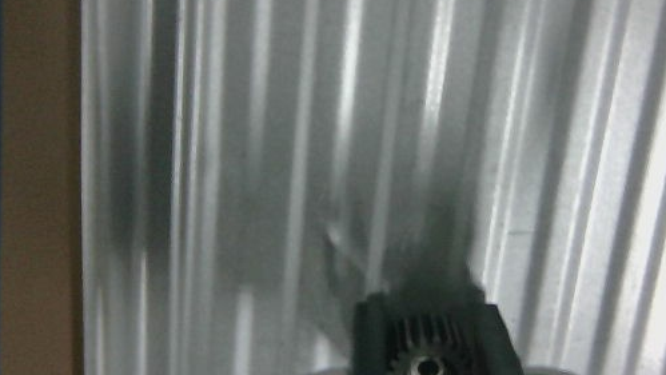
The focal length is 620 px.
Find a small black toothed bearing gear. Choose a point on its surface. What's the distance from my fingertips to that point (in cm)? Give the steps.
Where the fingertips would meet: pixel (426, 342), depth ≈ 16.0 cm
Small black toothed bearing gear: pixel (429, 355), depth ≈ 13.8 cm
Forward = object depth − fingertip depth = 13.8 − 16.0 = -2.2 cm
Right of the fingertips ≈ -0.1 cm
Down from the fingertips ≈ -0.5 cm
Total distance = √(forward² + right² + down²) = √((-2.2)² + (-0.1)² + (-0.5)²) = 2.3 cm
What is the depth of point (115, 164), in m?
0.14
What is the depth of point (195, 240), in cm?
15.1
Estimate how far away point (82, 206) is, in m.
0.15
